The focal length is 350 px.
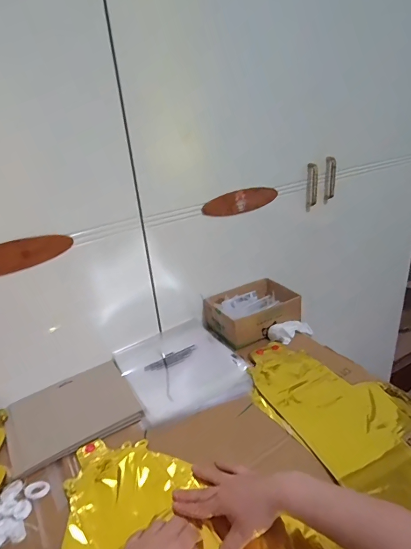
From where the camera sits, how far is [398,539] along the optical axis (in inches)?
12.70

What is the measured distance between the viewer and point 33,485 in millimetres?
495

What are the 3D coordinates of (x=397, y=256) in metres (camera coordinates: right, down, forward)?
(0.675, -0.065, 1.242)

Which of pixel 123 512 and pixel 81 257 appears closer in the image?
pixel 123 512

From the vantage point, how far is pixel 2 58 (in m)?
0.632

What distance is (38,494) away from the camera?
483 millimetres

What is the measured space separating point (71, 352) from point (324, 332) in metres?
1.284

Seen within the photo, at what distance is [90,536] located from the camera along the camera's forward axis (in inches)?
17.04

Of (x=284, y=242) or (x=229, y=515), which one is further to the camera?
(x=284, y=242)

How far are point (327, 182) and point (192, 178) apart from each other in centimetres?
41.2

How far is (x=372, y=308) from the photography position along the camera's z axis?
4.849ft

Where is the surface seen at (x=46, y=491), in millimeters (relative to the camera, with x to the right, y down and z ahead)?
(-219, 299, 488)

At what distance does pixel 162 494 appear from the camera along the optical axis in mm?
481

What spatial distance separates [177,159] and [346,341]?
1300 millimetres

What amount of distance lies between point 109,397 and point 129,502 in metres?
0.222

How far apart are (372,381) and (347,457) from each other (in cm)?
16.8

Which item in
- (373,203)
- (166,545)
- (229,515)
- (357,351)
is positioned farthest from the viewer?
(357,351)

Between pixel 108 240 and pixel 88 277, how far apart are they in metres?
0.080

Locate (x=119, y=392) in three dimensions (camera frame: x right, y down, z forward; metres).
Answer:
(-0.165, 0.226, 0.680)

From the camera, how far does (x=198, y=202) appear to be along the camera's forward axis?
0.756 m

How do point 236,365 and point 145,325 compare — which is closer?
point 236,365

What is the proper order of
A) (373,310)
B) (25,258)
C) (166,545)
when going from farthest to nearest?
(373,310) → (25,258) → (166,545)

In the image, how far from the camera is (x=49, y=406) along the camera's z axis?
63.8 cm
